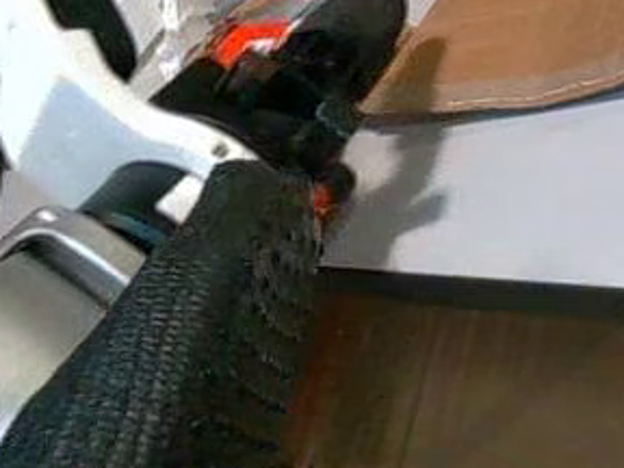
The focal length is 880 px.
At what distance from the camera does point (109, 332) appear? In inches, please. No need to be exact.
3
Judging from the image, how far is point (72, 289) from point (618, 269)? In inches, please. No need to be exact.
5
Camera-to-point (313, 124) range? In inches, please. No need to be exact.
10
